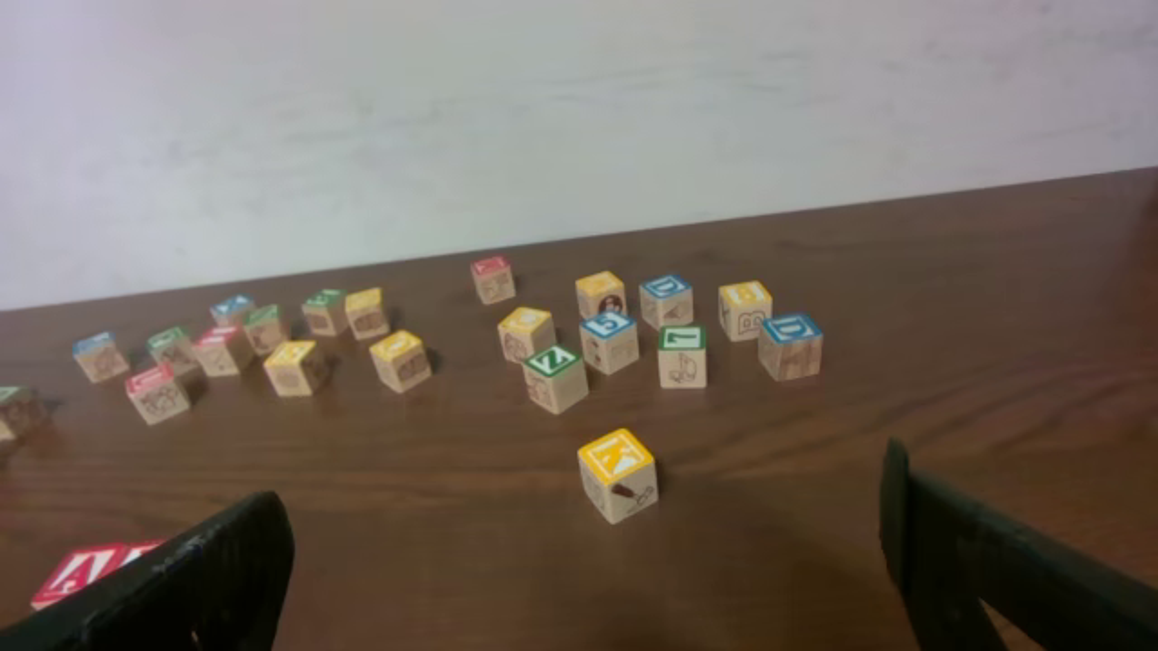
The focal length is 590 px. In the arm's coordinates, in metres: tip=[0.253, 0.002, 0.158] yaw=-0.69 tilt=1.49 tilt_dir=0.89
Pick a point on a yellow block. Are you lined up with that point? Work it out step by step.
Yellow block: pixel (616, 472)
Spot straight below the gripper: below the image
Gap right in the image ~ 0.002 m
Gap up in the image ~ 0.156 m
Image right, in the arm's axes = (cos(yaw), sin(yaw)) = (cos(-0.69), sin(-0.69)) = (0.771, -0.637)
Image up, in the arm's axes = (-sin(yaw), cos(yaw)) = (0.637, 0.771)
Move = gap right * image right + gap up * image up = 0.002 * (0.771, -0.637) + 0.156 * (0.637, 0.771) = (0.101, 0.119) m
Target = tip + move = (0.253, 0.002) + (0.101, 0.119) = (0.354, 0.121) m
Length of the move = sqrt(0.101**2 + 0.119**2) = 0.156 m
Lined up (within 0.02 m)? 0.156 >= 0.02, so no
